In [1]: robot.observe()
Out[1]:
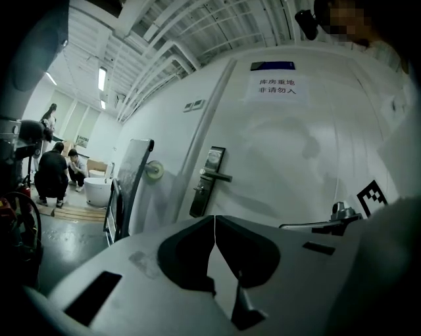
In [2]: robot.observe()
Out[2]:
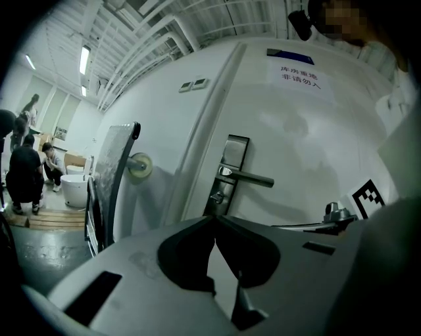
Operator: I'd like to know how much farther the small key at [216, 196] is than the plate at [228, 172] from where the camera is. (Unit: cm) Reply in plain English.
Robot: Measured from the camera, the small key at [216, 196] sits behind the plate at [228, 172] by 5.4 cm.
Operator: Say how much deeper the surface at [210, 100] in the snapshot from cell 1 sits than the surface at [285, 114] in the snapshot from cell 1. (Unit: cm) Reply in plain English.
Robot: The surface at [210, 100] in the snapshot from cell 1 is farther from the camera than the surface at [285, 114] in the snapshot from cell 1 by 24.9 cm.
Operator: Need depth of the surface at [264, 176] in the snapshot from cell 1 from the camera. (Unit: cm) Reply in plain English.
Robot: The camera sees the surface at [264, 176] in the snapshot from cell 1 at a depth of 31.8 cm.
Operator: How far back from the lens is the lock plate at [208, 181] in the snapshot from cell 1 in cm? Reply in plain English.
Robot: The distance between the lens and the lock plate at [208, 181] in the snapshot from cell 1 is 40.6 cm.
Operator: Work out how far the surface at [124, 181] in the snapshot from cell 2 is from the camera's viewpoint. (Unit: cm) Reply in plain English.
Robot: The surface at [124, 181] in the snapshot from cell 2 is at a depth of 58.7 cm.
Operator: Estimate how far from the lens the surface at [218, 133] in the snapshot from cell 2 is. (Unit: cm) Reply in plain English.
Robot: The z-distance from the camera to the surface at [218, 133] in the snapshot from cell 2 is 33.9 cm.
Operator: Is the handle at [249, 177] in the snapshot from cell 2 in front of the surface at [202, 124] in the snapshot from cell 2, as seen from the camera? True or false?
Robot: True.
